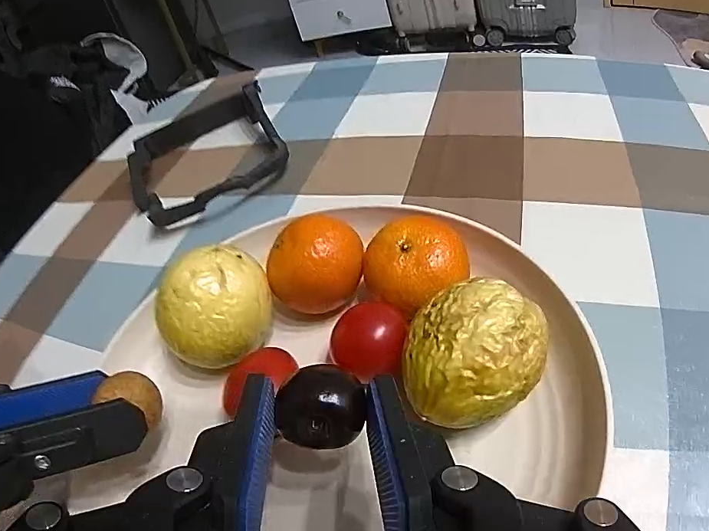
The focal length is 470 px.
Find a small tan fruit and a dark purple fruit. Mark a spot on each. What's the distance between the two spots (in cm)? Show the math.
Small tan fruit: at (132, 388), depth ≈ 15.9 cm
Dark purple fruit: at (319, 404), depth ≈ 12.0 cm
Offset in the image plane ≈ 6.8 cm
Depth offset = 15.9 - 12.0 = 3.9 cm
Straight-line distance = sqrt(offset in the image plane^2 + depth offset^2) = sqrt(6.8^2 + 3.9^2) = 7.8 cm
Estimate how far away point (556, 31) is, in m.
1.25
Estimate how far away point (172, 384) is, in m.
0.20
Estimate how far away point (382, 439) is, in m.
0.10
